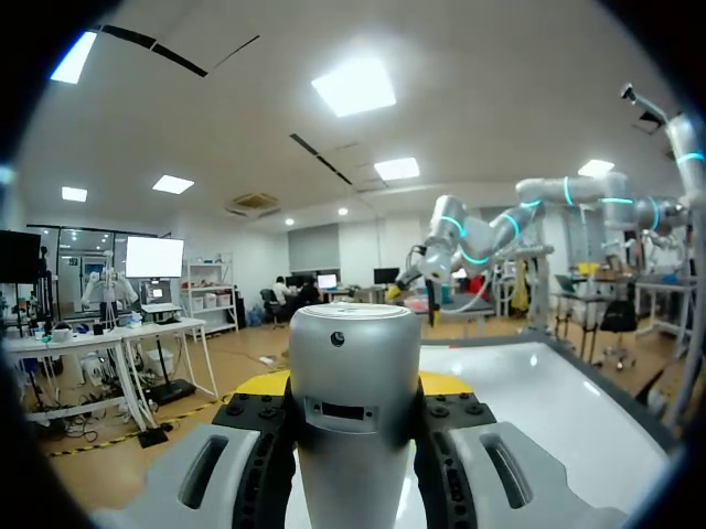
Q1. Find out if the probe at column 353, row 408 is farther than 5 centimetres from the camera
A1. yes

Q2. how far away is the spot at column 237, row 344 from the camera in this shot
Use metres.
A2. 3.429 metres

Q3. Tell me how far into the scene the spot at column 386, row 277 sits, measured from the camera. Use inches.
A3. 183.2 inches

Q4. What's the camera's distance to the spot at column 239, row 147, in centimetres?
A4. 223.5 centimetres

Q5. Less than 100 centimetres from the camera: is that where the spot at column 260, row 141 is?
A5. no

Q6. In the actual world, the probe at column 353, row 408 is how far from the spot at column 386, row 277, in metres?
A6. 4.617 metres

